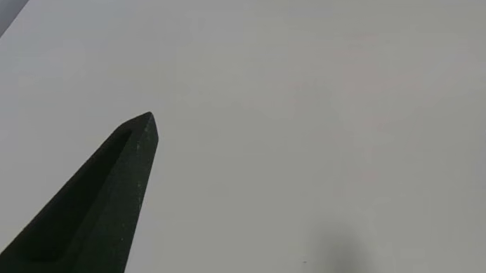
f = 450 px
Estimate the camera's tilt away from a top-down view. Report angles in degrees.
~46°.
